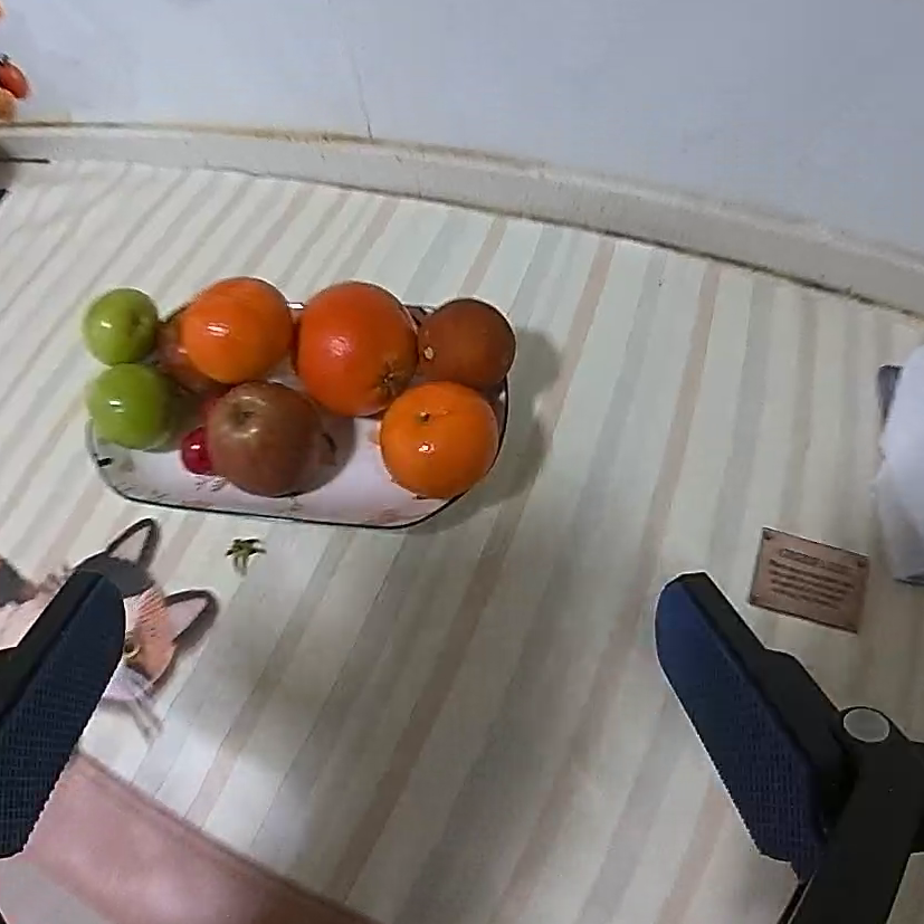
Comparing the green apple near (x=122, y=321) and the large orange near (x=358, y=336), the physically smaller object is the green apple.
Carrying the green apple to the large orange near (x=358, y=336) means a horizontal move to the right in the frame.
Horizontally in the image, the brown fruit near (x=463, y=341) is, relative to the green apple, to the right.
